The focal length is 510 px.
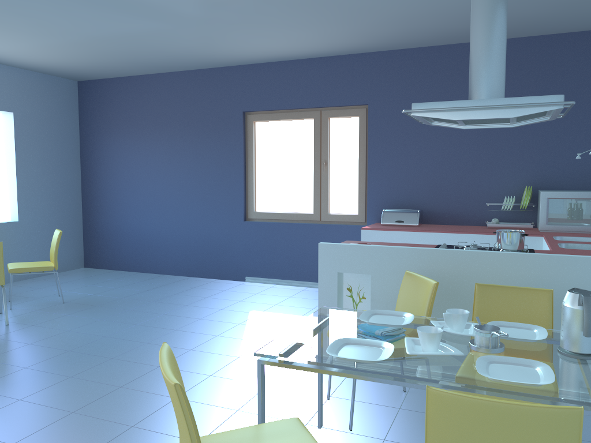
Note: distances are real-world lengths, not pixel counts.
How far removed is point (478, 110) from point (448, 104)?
0.16 meters

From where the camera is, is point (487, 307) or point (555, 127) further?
point (555, 127)

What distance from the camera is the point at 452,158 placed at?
500 cm

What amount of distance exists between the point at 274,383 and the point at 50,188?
4.71m

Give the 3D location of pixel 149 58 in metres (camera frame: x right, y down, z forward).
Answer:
(-1.57, -1.75, 5.50)

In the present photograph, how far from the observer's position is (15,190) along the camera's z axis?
6.01 metres

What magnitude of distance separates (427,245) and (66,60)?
443 centimetres

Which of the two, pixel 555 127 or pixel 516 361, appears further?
pixel 555 127

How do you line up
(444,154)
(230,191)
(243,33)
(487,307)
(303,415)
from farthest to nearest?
(230,191) > (444,154) > (243,33) > (303,415) > (487,307)

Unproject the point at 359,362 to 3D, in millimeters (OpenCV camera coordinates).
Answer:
(217, 476, 1727)

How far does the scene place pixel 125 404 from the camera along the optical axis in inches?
108

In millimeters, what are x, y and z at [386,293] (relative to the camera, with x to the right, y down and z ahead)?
(556, 440, 3111)

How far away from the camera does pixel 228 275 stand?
20.0 feet

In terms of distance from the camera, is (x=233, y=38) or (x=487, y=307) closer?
(x=487, y=307)

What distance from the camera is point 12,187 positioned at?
19.8 feet

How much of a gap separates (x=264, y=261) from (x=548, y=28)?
143 inches

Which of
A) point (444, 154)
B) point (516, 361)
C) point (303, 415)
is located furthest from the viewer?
point (444, 154)

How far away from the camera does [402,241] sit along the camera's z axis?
15.3ft

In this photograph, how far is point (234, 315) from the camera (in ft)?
14.9

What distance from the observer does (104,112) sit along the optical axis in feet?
21.8

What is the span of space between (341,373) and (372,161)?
381 cm

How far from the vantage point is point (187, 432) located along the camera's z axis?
4.27 ft

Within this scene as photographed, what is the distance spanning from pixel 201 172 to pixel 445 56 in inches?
119
